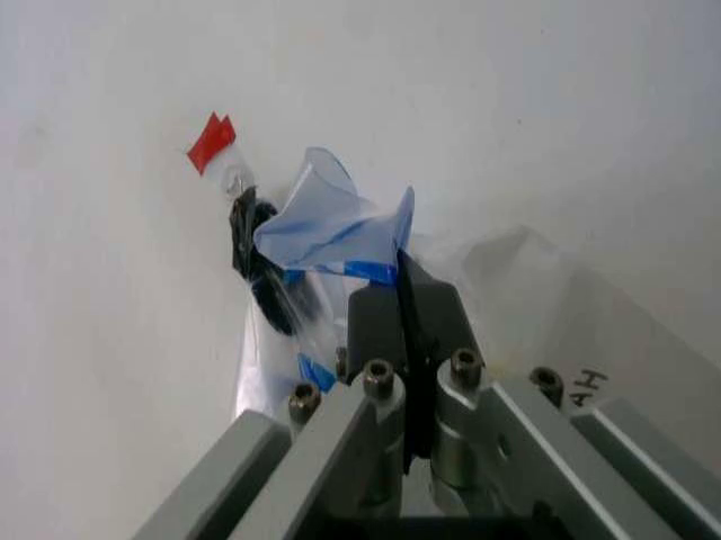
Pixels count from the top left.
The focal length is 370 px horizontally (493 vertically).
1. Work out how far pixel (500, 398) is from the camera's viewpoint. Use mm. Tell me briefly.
Depth: 76 mm.
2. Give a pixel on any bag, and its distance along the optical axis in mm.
(332, 219), 160 mm
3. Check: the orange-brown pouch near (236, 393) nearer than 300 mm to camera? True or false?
No orange-brown pouch in view, so I can't say.
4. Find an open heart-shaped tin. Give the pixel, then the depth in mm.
I'd need a view that shows the open heart-shaped tin, and this one doesn't.
